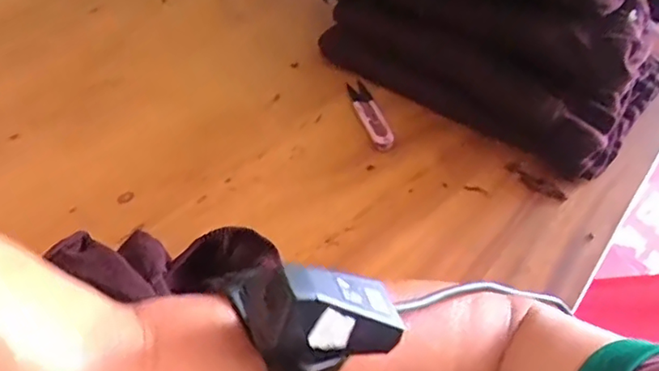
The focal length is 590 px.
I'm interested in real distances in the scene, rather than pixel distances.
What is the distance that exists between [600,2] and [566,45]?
50mm

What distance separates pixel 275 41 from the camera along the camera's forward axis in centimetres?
59.4

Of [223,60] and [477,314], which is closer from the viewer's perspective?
[477,314]

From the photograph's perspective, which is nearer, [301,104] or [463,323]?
[463,323]

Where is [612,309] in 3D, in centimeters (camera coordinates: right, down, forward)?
(26.2, 11.4, 54.7)

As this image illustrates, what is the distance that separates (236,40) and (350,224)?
0.247 metres

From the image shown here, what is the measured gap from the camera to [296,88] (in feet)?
1.800

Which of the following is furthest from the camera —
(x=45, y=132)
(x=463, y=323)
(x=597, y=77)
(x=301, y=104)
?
(x=301, y=104)

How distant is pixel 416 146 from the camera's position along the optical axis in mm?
491

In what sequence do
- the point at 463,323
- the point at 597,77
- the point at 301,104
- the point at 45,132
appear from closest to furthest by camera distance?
the point at 463,323
the point at 597,77
the point at 45,132
the point at 301,104

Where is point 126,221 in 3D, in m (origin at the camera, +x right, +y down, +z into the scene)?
(-0.151, 0.027, 0.441)

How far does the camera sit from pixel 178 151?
1.615ft

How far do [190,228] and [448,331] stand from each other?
8.63 inches

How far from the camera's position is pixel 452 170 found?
0.477 meters

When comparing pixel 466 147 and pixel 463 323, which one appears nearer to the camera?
pixel 463 323

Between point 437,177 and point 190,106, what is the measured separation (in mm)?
225

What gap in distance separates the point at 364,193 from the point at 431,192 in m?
0.055

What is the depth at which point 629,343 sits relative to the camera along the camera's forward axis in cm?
27.7

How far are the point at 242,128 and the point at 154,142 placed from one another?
0.076 meters

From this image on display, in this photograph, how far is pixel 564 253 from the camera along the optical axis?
17.25 inches

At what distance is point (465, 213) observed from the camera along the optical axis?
0.474 m

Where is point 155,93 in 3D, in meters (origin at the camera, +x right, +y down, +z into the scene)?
(-0.155, -0.082, 0.528)

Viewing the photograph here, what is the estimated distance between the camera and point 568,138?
47.1cm
